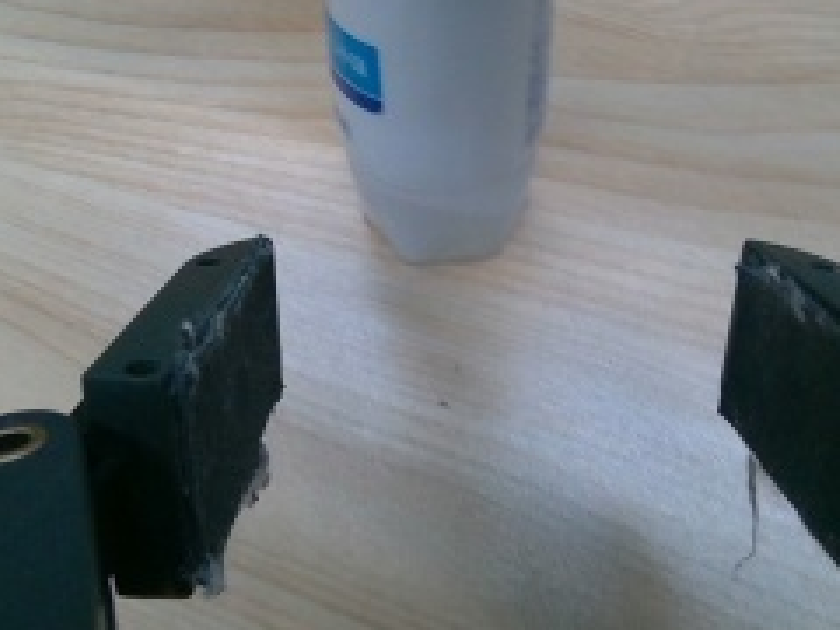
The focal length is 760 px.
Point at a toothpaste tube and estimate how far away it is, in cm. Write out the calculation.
Location: (446, 40)
Endpoints: (330, 56), (547, 56)
Size in pixels = 547 - 330 = 217 px
Actual size ≈ 3.4 cm
Distance from the camera = focal length · actual size / size in pixels = 760 · 3.4 / 217 = 11.9 cm
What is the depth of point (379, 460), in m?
0.13
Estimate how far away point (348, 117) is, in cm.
12.8
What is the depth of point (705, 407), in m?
0.14
